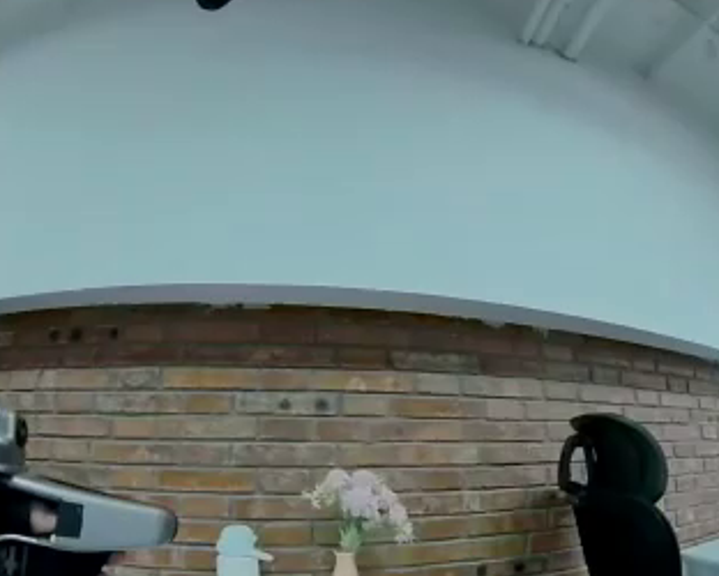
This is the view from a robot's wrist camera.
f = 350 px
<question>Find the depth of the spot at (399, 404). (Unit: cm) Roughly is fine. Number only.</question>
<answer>77</answer>
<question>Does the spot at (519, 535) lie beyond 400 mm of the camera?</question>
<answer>yep</answer>
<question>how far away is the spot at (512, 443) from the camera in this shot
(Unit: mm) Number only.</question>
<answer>746</answer>
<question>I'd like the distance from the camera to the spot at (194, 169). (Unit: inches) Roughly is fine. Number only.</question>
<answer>33</answer>
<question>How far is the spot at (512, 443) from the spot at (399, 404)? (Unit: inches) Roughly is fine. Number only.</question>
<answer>12</answer>
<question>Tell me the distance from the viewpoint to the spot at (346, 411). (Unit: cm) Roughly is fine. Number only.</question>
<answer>76</answer>
